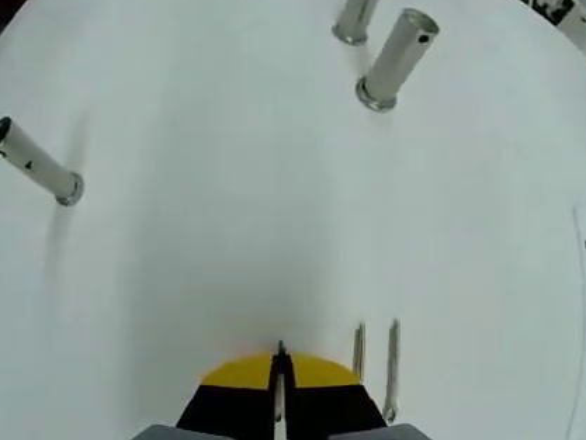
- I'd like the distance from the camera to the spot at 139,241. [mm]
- Roughly 124 mm.
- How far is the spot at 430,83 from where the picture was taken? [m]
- Roughly 0.183 m.
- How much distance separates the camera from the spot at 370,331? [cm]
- Roughly 13.0 cm.
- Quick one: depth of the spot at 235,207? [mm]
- The spot at 235,207 sits about 136 mm away.
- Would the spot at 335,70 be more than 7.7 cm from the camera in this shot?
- Yes.
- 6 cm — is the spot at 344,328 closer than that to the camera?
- No.
